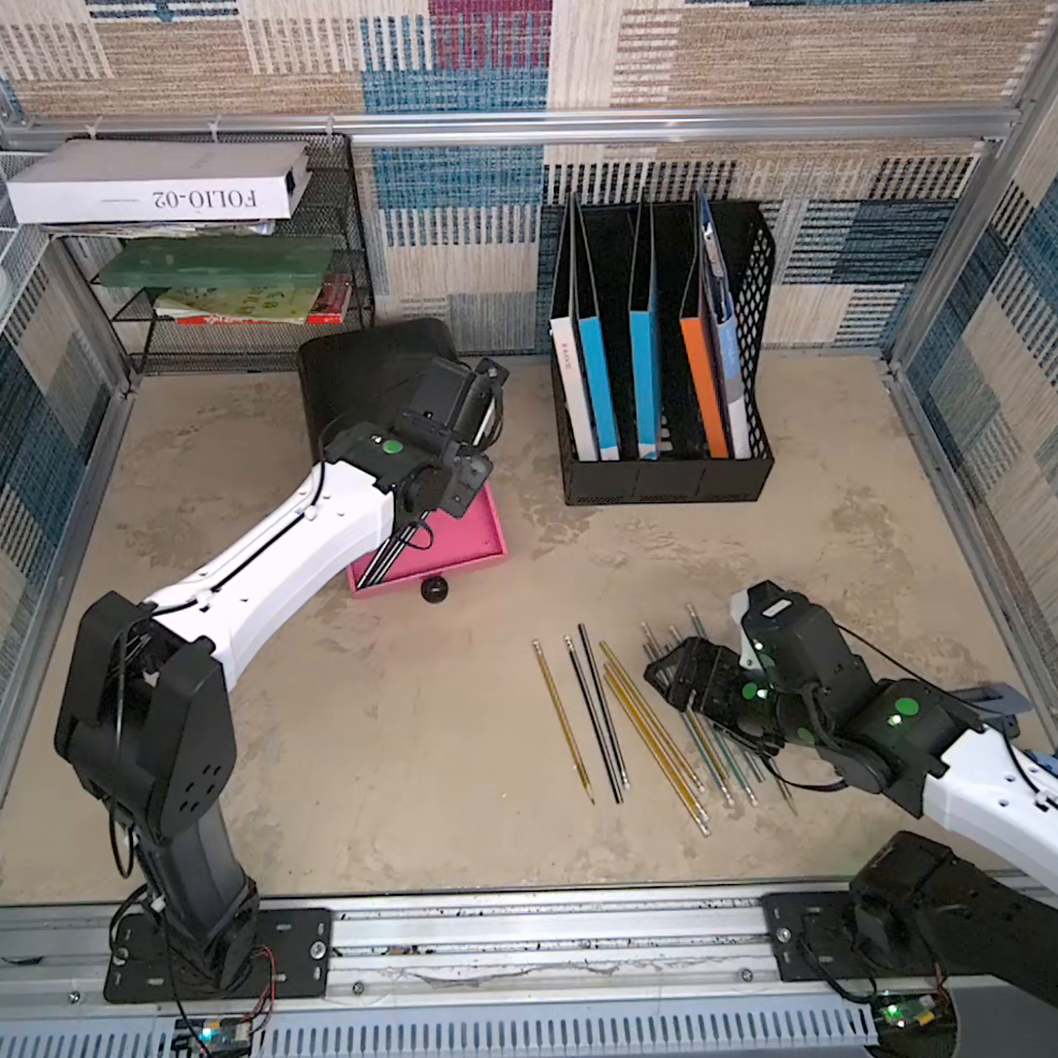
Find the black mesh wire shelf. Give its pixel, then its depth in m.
(171, 296), 1.016 m
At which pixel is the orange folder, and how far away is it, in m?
(692, 328), 0.867 m
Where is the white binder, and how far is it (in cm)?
(569, 357), 88.2 cm
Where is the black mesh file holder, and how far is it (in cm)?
(745, 228), 105.2 cm
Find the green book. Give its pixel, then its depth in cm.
(287, 259), 104.5 cm
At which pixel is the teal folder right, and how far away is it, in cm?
(645, 317), 84.2 cm
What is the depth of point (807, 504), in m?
1.071
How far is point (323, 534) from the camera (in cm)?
54.8
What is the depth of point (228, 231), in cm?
83.0
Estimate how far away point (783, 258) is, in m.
1.148
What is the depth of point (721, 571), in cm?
100.3
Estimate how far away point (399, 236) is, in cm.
110.8
